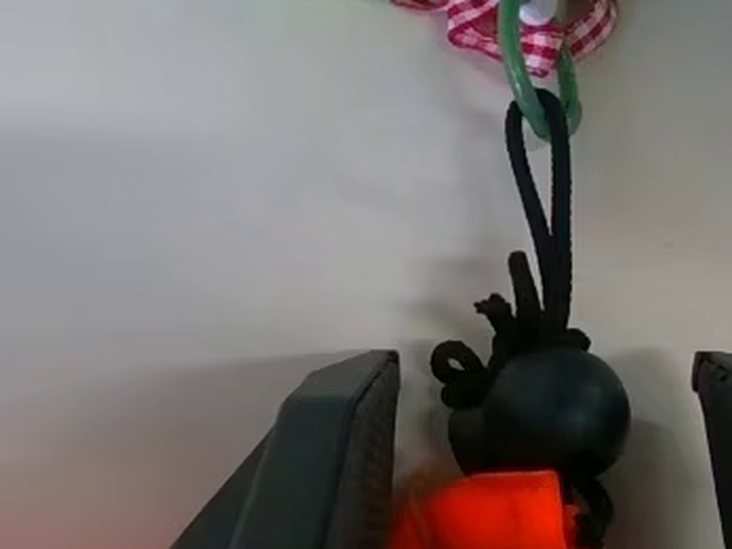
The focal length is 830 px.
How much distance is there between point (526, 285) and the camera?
0.108 m

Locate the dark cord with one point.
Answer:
(539, 217)

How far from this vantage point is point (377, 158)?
12.2 centimetres

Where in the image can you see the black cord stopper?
(539, 411)

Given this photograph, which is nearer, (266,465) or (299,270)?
(266,465)

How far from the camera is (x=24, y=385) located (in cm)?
10.4

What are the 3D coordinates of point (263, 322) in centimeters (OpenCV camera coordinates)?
(-1.3, 0.6, 10.9)

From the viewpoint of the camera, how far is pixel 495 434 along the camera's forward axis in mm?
98

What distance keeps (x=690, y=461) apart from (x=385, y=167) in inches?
2.28

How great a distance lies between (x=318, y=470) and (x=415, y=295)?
0.146ft

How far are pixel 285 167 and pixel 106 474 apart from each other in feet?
0.158

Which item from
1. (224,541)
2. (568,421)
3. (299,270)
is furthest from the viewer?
(299,270)

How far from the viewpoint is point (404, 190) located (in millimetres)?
119

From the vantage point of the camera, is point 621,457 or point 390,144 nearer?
point 621,457

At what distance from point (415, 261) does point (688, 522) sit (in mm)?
48

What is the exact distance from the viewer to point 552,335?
107mm

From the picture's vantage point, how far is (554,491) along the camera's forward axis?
0.290ft

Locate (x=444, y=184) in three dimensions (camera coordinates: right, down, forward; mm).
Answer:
(11, -13, 120)

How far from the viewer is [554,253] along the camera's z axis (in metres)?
0.110
